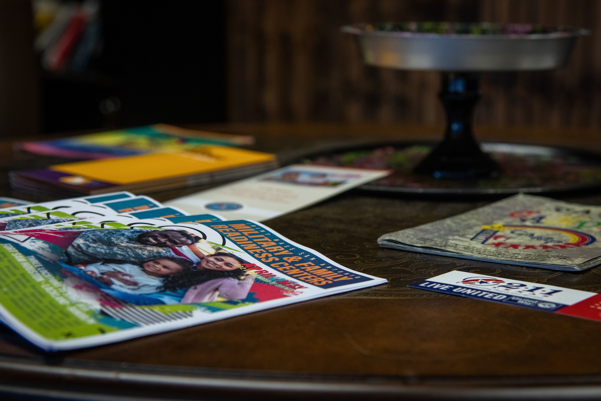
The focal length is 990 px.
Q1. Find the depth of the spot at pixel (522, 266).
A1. around 78.3 cm

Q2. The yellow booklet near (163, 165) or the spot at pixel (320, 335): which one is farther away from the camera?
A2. the yellow booklet near (163, 165)

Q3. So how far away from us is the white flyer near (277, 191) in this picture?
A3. around 100.7 cm

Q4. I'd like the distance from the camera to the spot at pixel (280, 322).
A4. around 69.6 cm

